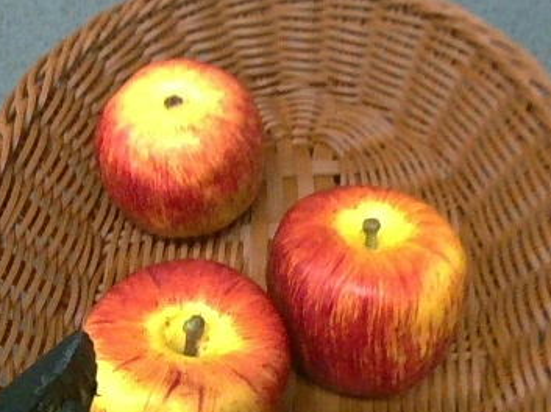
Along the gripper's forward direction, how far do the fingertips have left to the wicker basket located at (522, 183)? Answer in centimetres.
About 15.8 cm along the axis.
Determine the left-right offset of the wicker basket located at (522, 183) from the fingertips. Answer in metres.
It comes to 0.092 m right.
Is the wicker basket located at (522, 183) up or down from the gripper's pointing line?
Move down.
